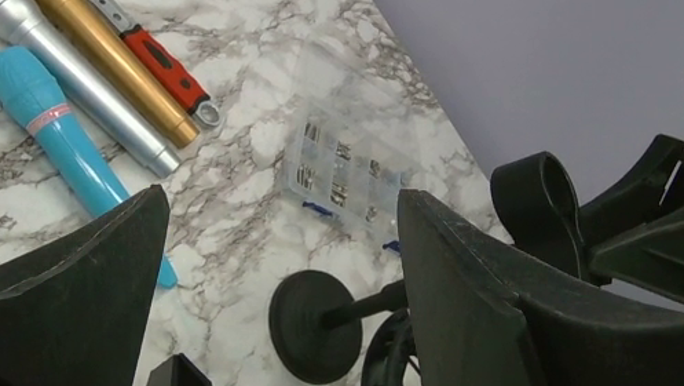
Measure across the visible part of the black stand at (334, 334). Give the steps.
True size ≈ 9.6 cm
Edges: (329, 381), (341, 283)
Apparent size = √((341 − 329)² + (381 − 283)²) = 99 px
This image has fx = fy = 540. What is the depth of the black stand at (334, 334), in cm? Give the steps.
Distance from the camera = focal length × true size / apparent size = 540 × 9.6 / 99 = 52.4 cm
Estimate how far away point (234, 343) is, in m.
0.480
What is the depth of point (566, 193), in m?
0.355
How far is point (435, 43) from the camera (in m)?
0.926
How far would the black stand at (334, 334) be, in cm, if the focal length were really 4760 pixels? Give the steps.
Distance from the camera = focal length × true size / apparent size = 4760 × 9.6 / 99 = 461.6 cm
